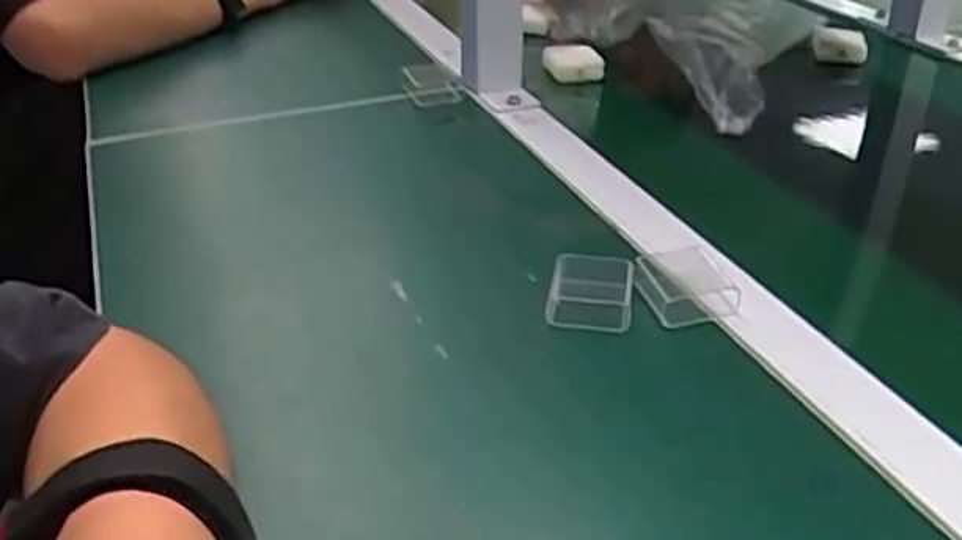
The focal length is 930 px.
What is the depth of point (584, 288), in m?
0.497
